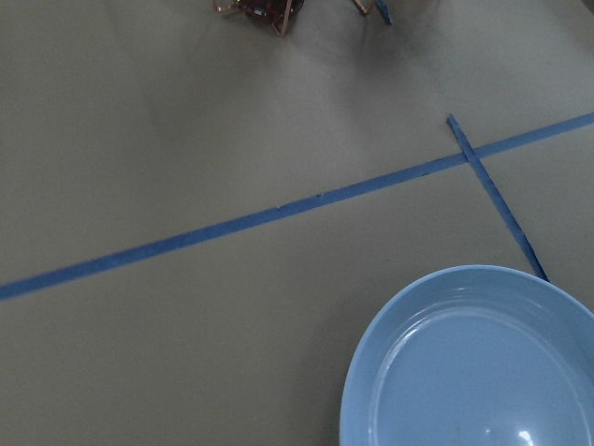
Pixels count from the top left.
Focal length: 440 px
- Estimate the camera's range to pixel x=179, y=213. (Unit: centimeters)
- 29.7 centimeters
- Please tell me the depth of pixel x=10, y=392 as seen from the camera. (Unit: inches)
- 9.4 inches
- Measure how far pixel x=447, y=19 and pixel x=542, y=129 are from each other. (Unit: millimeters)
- 137 millimeters
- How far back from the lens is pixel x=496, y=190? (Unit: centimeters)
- 34.2 centimeters
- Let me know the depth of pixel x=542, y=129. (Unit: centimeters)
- 37.3 centimeters
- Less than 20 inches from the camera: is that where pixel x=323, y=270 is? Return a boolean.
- True
